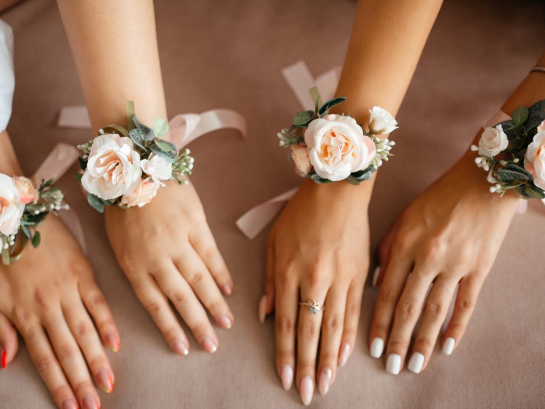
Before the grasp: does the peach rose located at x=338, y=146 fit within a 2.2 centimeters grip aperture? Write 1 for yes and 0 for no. 0
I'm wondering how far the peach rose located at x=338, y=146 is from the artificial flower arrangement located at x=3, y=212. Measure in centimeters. 24.7 centimeters.
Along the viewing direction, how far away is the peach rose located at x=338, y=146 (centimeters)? 40.7 centimeters.
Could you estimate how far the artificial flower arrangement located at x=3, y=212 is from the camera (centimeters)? 41.9 centimeters.
